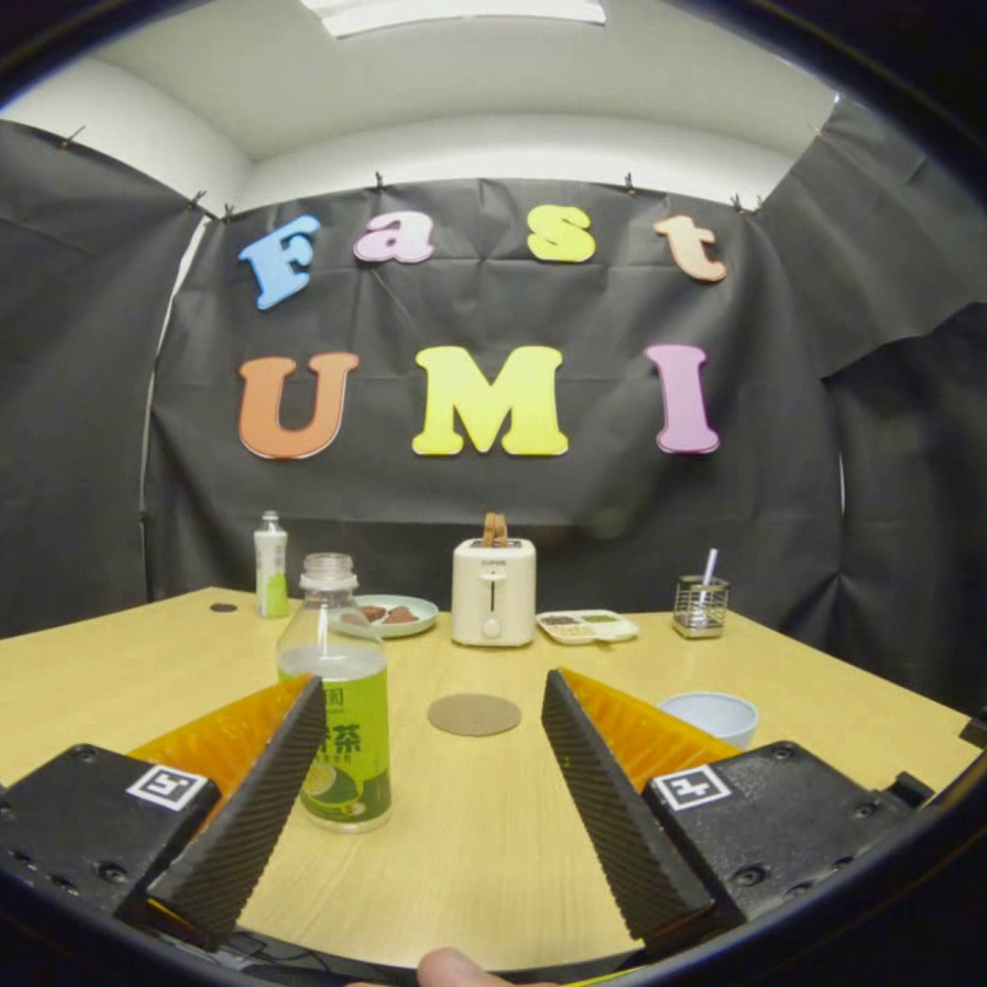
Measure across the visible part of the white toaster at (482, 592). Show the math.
True size: about 12.3 cm
Edges: (451, 592), (535, 592)
Size in the image = 535 - 451 = 84 px
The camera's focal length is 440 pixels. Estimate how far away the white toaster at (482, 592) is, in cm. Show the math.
Distance from the camera = focal length * true size / size in the image = 440 * 12.3 / 84 = 64.4 cm
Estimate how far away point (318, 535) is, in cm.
97.3
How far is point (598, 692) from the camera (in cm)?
12.3
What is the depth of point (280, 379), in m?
1.014
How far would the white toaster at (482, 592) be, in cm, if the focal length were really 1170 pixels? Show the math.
Distance from the camera = focal length * true size / size in the image = 1170 * 12.3 / 84 = 171.3 cm
